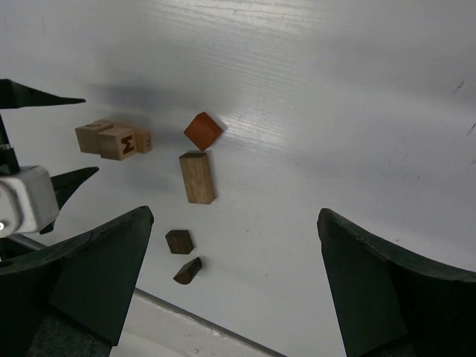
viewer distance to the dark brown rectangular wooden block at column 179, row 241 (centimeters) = 38.9
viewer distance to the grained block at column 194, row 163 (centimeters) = 32.8
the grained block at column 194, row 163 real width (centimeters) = 3.3
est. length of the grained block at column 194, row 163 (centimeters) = 6.1
